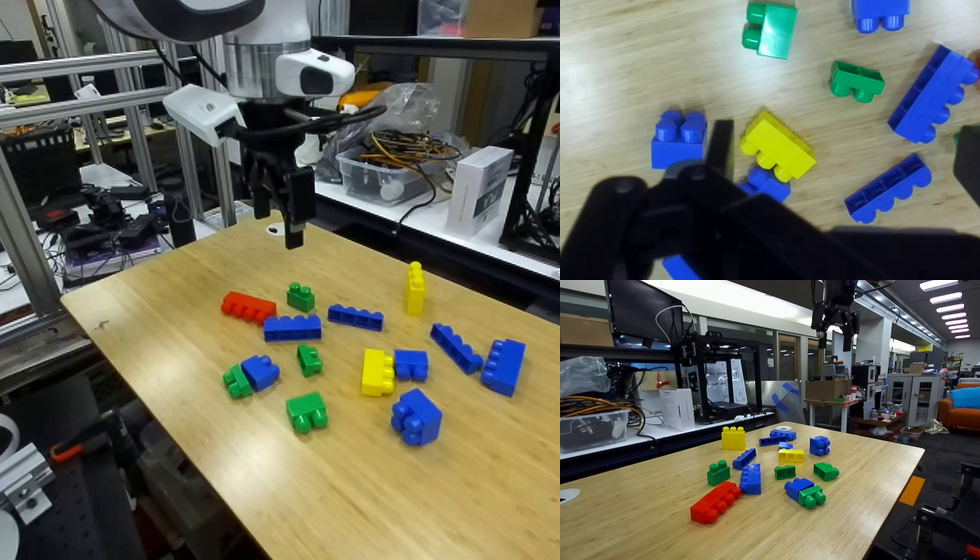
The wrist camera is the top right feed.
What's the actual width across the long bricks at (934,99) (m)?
0.05m
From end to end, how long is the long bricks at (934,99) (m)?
0.13m
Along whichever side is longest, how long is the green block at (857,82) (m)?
0.07m
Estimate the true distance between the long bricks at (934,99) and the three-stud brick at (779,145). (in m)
0.21m
